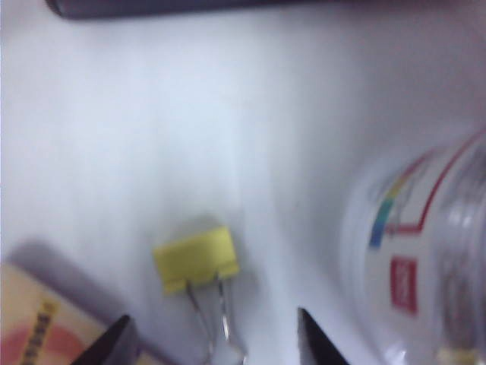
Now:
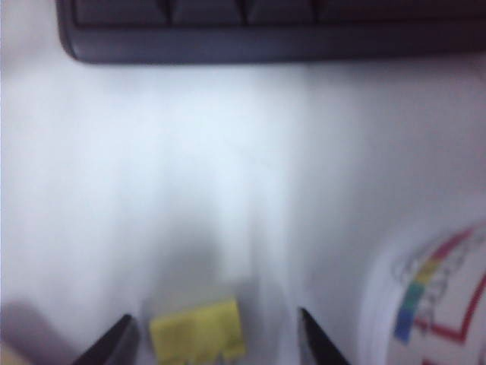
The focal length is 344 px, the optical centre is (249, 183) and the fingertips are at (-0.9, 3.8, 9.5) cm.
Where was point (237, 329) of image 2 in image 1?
[230, 250]
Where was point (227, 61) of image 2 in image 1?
[207, 8]
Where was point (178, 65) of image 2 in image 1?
[161, 16]
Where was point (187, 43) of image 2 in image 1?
out of view
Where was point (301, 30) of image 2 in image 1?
out of view
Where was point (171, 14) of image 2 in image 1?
out of view
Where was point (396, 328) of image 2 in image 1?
[370, 240]
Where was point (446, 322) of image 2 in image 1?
[409, 220]
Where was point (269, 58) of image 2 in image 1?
[247, 2]
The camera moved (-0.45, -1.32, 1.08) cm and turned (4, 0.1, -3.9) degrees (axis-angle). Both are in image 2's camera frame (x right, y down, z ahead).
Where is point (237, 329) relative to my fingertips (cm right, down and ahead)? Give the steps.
Match in image 1: (230, 250)
Lens distortion: small
With the camera's turn undone = (230, 250) rotated by (-4, -0.1, 3.9) degrees = (224, 274)
Parallax in y = 274 - 329 = -55 px
Pixels from centre = 274 - 183 = 91 px
Depth = (focal length * move down - pixels from centre * move ahead) / parallax = (344 * (-1.32) - 91 * 1.08) / (-55) = (-454.08 - 98.28) / (-55) = -552.36 / (-55) = 10.0 cm
Right of the camera = (x - centre x) * depth / focal length = (237 - 249) * 10.0 / 344 = -0.3 cm
Down from the camera = (y - centre y) * depth / focal length = (329 - 183) * 10.0 / 344 = 4.2 cm
Offset = (right, down, depth) - fingertips = (-0.3, 4.2, 10.0) - (-0.9, 3.8, 9.5) = (0.6, 0.4, 0.5) cm
If I closed now, would that point be between the fingertips? yes
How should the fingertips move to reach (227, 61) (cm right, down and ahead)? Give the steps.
Match in image 1: (207, 8)
Lens distortion: small
With the camera's turn undone = (207, 8) rotated by (-4, -0.1, 3.9) degrees = (219, 35)
Parallax in y = 35 - 61 = -26 px
Pixels from centre = 35 - 183 = -148 px
Depth = (focal length * move down - pixels from centre * move ahead) / parallax = (344 * (-1.32) - (-148) * 1.08) / (-26) = (-454.08 - (-159.84)) / (-26) = -294.24 / (-26) = 11.3 cm
Right of the camera = (x - centre x) * depth / focal length = (227 - 249) * 11.3 / 344 = -0.7 cm
Down from the camera = (y - centre y) * depth / focal length = (61 - 183) * 11.3 / 344 = -4.0 cm
Offset = (right, down, depth) - fingertips = (-0.7, -4.0, 11.3) - (-0.9, 3.8, 9.5) = (0.2, -7.8, 1.8) cm
If I closed now, would that point be between the fingertips? no
